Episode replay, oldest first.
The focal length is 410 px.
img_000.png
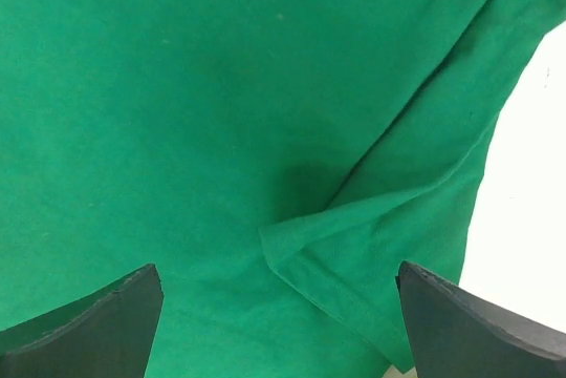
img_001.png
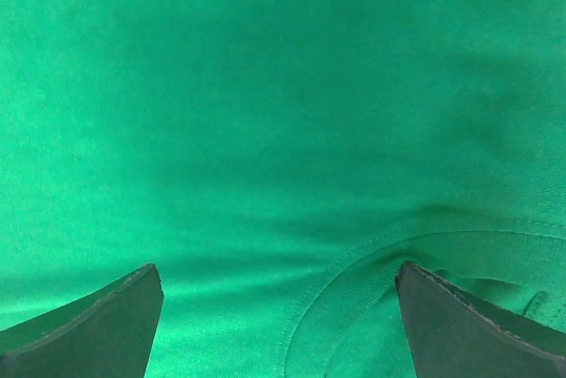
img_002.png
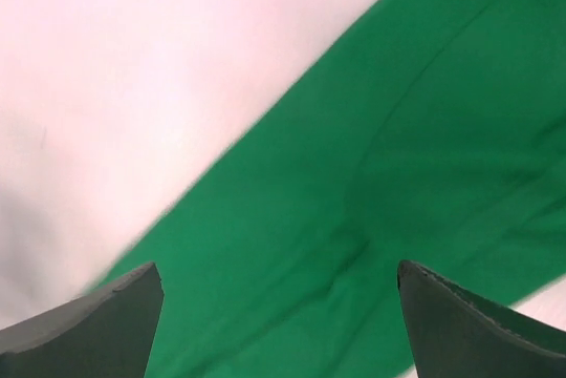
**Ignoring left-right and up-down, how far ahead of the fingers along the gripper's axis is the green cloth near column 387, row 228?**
To be level with the green cloth near column 387, row 228, the gripper must still advance 10.9 cm.

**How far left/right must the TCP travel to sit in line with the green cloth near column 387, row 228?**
The TCP must translate sideways to align with the green cloth near column 387, row 228, by 7.8 cm to the right.

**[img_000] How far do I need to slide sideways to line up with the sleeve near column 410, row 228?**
The lateral offset of the sleeve near column 410, row 228 from the gripper fingertips is 7.8 cm to the right.

